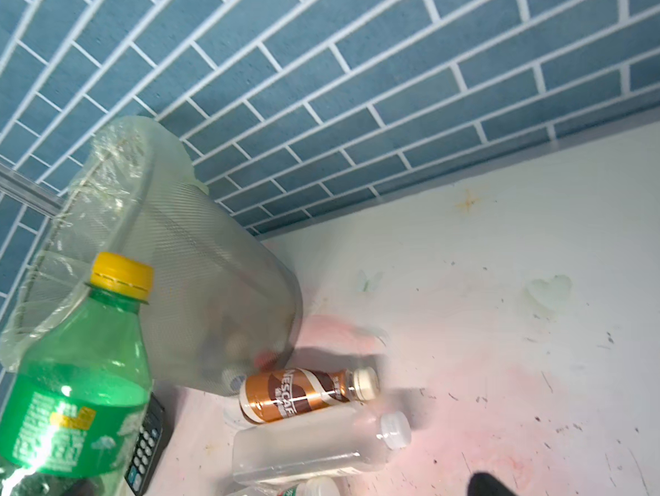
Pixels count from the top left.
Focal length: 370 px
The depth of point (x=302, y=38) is 40.0 cm.
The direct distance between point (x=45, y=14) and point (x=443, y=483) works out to 61.0 cm.
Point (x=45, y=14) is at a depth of 39.3 cm.
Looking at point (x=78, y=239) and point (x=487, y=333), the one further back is point (x=78, y=239).
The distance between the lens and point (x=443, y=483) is 34.8 cm.
